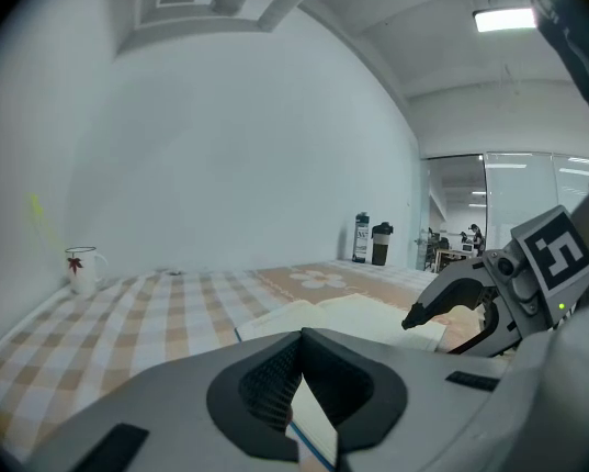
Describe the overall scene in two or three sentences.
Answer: A robot gripper with dark fingertips reaches over a table covered with a checkered cloth, where an open book lies, and another robotic gripper is at the right. A white mug stands on the left side of the table and two drink bottles stand toward the back right. Behind the table is a plain white wall, with a glass-walled room visible on the right.
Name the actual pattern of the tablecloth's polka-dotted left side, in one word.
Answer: Checkered
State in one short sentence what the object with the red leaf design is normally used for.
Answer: It is used for drinking beverages.
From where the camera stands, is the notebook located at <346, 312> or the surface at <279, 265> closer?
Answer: the notebook located at <346, 312>
